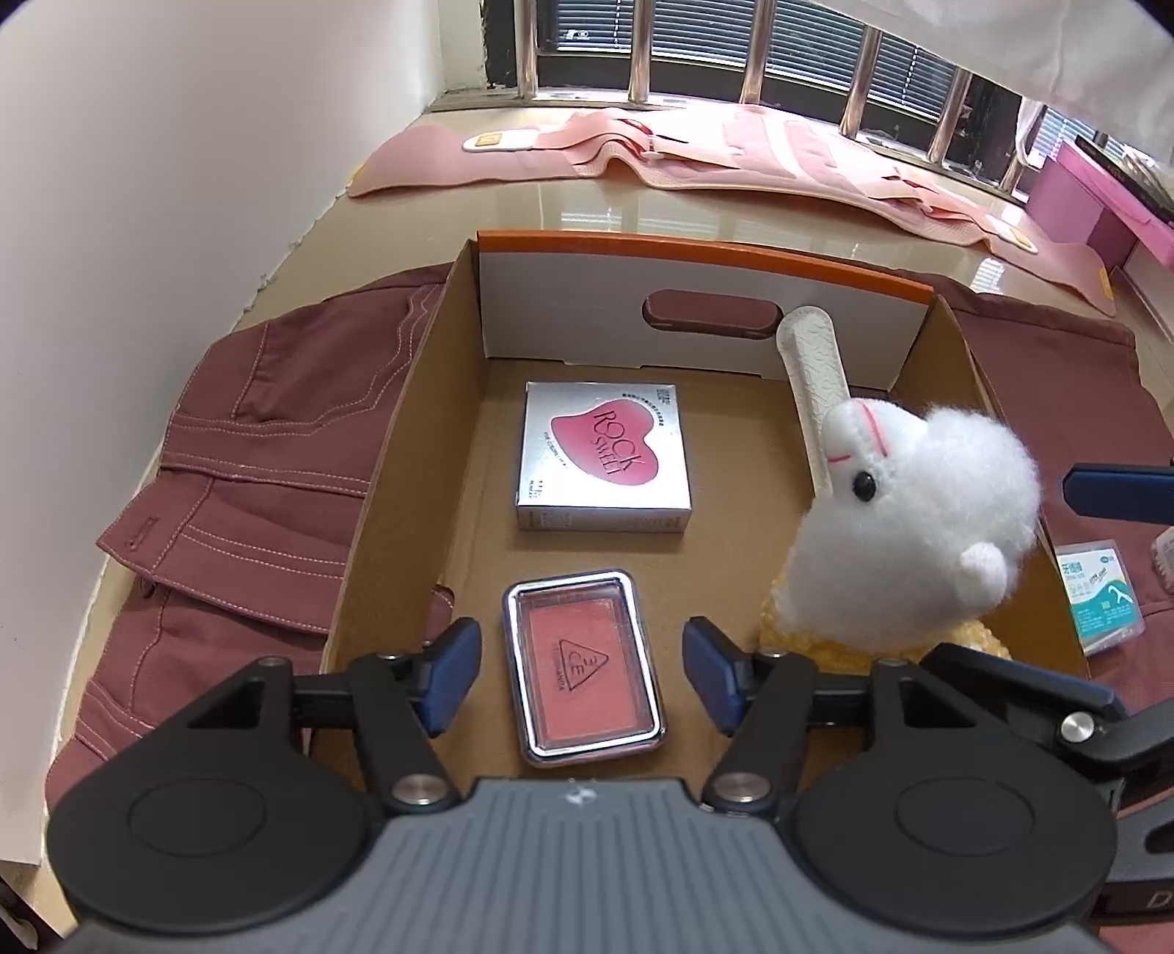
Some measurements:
**Compared with the white-and-yellow plush toy, which side is the pink blush compact on in the image, left or right?
Options: right | left**
left

**Moving the white-and-yellow plush toy so it sits at the pink blush compact: farther from the camera, or closer to the camera?
Options: closer | farther**
farther

**To get to the white-and-yellow plush toy, which way along the depth axis does the white insole move, closer to the camera or farther from it?
Options: closer | farther**
closer

**If the gripper fingers can only open to 0.92 inches, is the pink blush compact narrow enough to fit between them?
Options: Yes | No**
No

**Would a person carrying the cardboard box located at (x=412, y=470) over to the white-and-yellow plush toy have to move it toward the right or the left side of the photo?
Options: right | left**
right

**Someone wants to drag the cardboard box located at (x=412, y=470) to the white insole. Do they drag it right or left in the picture?
Options: left | right**
right

